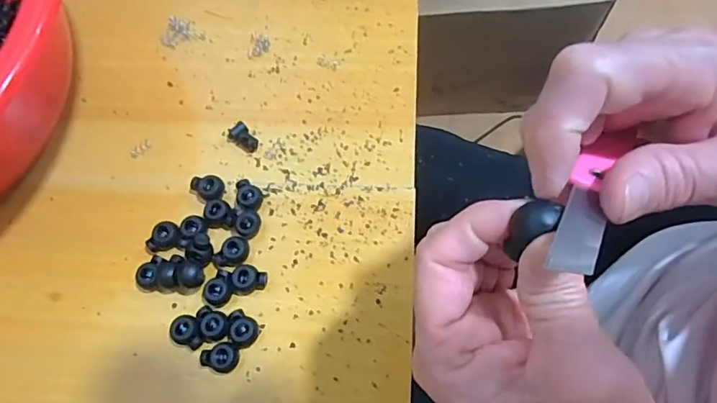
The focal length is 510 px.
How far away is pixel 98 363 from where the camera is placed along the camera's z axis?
1.038 ft

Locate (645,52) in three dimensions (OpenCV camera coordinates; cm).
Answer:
(8.4, -4.4, 14.9)

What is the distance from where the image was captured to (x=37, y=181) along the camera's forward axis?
0.36 meters

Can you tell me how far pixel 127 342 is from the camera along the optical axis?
1.051ft

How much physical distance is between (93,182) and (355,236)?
19.2 centimetres

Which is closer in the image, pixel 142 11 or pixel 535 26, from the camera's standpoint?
pixel 142 11

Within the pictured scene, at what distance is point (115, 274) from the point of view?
0.34 metres

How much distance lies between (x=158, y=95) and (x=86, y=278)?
0.14 meters

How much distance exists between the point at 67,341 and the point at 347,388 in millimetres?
181

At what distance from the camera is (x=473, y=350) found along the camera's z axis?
6.63 inches

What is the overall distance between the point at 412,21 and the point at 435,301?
0.29 m

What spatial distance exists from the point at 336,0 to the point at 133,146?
194mm

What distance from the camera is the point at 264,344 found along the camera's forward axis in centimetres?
31.6

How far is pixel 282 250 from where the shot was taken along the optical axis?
1.108 ft

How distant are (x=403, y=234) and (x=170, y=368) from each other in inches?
6.59

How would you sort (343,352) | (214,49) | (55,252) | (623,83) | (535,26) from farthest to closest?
(535,26) > (214,49) > (55,252) > (343,352) > (623,83)

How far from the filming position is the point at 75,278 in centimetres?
33.8

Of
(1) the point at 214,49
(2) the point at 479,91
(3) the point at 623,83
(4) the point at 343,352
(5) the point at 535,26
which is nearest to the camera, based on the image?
(3) the point at 623,83

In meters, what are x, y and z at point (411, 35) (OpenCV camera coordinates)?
(0.041, -0.128, 0.393)

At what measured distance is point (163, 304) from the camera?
0.33 metres

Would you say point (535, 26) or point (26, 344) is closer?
point (26, 344)

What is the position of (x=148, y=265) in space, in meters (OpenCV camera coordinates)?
(-0.135, 0.042, 0.328)

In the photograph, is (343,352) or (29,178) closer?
(343,352)
